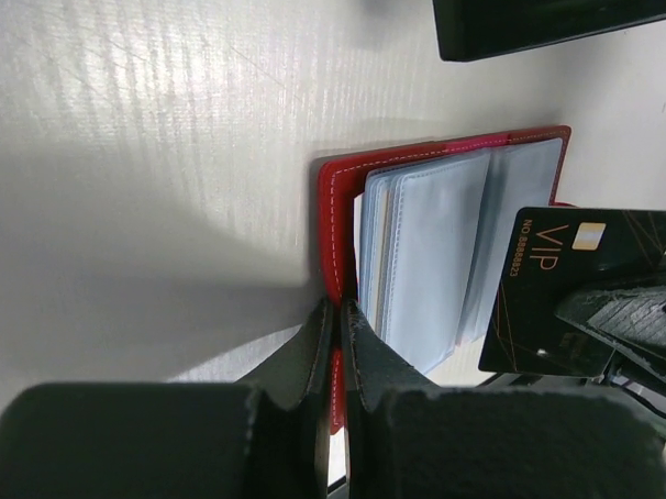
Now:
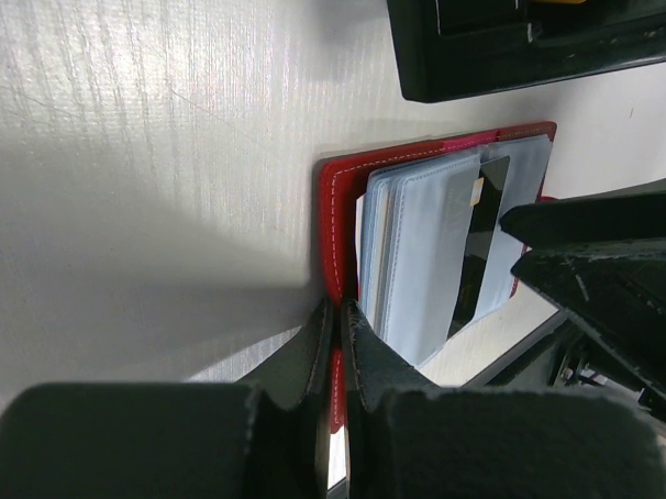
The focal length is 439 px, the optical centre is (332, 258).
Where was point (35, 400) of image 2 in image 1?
on the gripper
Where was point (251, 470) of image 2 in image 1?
on the gripper
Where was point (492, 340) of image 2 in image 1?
hidden
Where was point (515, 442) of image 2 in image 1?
on the gripper
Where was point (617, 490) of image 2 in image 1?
on the gripper
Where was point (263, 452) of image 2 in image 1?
on the gripper
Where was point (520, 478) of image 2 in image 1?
on the gripper
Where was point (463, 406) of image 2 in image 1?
on the gripper
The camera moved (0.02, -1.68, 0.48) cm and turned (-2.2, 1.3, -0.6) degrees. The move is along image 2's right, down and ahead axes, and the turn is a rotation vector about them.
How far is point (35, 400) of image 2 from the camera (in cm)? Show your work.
Same point in image 1: it moves with the camera, so can't triangulate
Depth by eye ≈ 3.5 cm
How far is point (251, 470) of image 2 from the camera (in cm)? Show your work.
Same point in image 1: it moves with the camera, so can't triangulate
Depth by eye ≈ 3.8 cm
